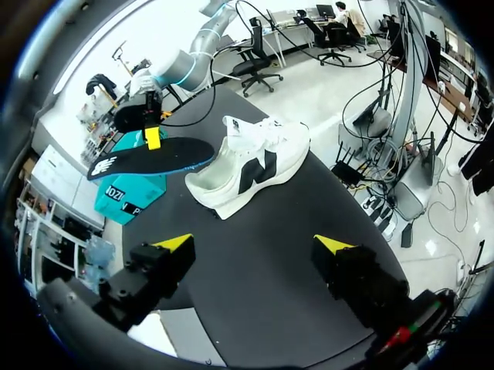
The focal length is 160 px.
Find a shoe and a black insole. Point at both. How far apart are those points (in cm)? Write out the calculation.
Shoe: at (261, 156), depth: about 30.5 cm
Black insole: at (179, 154), depth: about 24.7 cm
Difference in the image plane: about 13.7 cm
Depth difference = 30.5 - 24.7 = 5.8 cm
Total distance = sqrt(difference in the image plane^2 + depth difference^2) = sqrt(13.7^2 + 5.8^2) = 14.9 cm
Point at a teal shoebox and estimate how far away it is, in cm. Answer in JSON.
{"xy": [124, 194], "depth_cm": 40.4}
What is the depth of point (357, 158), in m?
0.927
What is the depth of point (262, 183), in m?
0.333
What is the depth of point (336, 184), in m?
0.300
